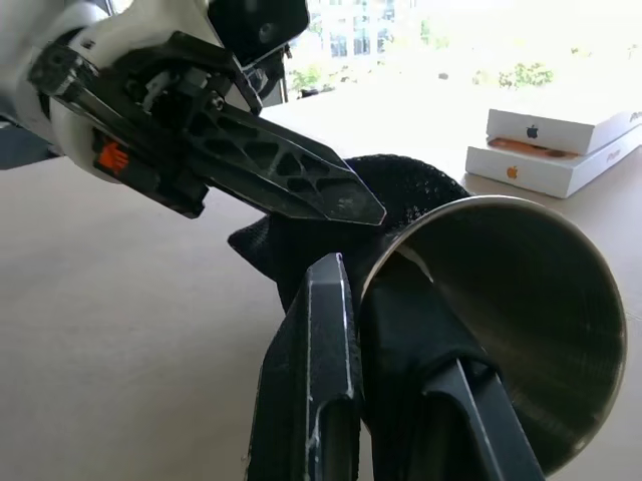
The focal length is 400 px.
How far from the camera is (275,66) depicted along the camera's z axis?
175mm

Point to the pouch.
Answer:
(406,184)

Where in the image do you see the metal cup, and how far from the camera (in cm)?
[522, 321], 11.0 cm

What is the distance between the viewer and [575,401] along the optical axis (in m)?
0.093

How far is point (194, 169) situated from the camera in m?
0.127

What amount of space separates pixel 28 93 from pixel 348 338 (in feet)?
0.507

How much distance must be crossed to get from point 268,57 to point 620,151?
1.056ft

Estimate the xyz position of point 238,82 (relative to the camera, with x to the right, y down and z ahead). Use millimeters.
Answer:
(-26, -53, 132)

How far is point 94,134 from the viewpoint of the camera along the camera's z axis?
133 mm

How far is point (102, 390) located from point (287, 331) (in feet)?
0.506

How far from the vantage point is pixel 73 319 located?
22.4 centimetres

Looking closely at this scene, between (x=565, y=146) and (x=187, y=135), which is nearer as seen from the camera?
(x=187, y=135)

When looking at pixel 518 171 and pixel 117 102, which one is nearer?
pixel 117 102

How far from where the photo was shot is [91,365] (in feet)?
0.633

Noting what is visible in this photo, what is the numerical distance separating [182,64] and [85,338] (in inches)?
6.23

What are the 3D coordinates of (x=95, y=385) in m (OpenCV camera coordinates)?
(-0.102, 0.068, 0.181)

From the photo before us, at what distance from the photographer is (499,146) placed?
1.061ft

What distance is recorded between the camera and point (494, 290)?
0.117 metres

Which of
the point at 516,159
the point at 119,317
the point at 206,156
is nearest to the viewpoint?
the point at 206,156
